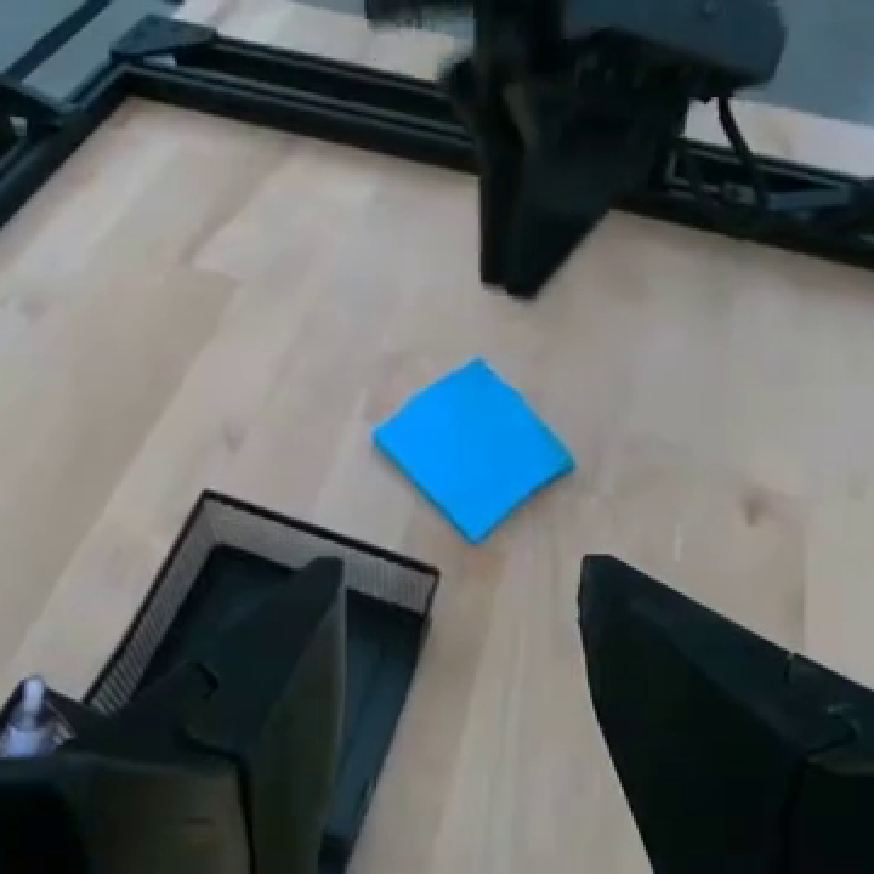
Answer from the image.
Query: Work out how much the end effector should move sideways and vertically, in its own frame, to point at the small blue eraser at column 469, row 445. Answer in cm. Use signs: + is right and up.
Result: 3, -8
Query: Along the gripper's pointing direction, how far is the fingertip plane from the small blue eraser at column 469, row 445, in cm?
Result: 27
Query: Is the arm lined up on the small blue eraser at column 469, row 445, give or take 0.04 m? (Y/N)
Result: N.
